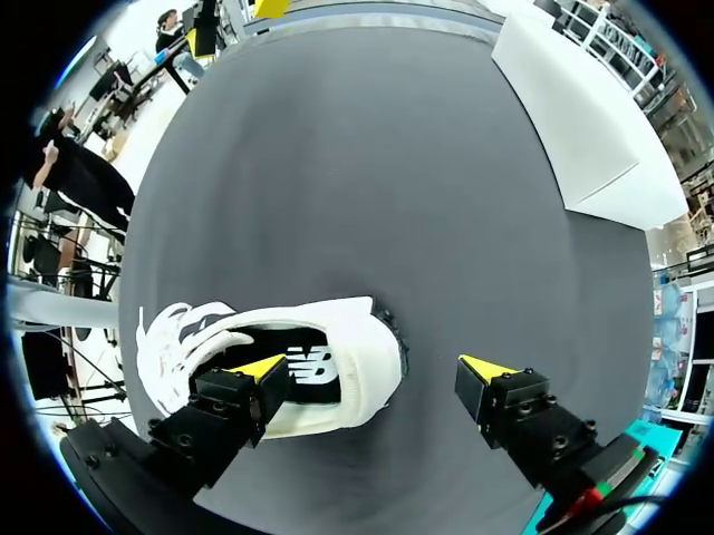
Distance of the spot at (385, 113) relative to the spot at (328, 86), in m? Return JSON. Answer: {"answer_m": 0.109}
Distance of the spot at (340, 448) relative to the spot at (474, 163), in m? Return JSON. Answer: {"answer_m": 0.336}
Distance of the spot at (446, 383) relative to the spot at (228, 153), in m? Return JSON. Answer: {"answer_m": 0.374}
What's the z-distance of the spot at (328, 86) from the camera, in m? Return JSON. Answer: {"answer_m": 0.256}
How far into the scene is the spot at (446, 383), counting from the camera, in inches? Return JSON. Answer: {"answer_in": 7.6}
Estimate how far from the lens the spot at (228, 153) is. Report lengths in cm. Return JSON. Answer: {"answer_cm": 23.8}
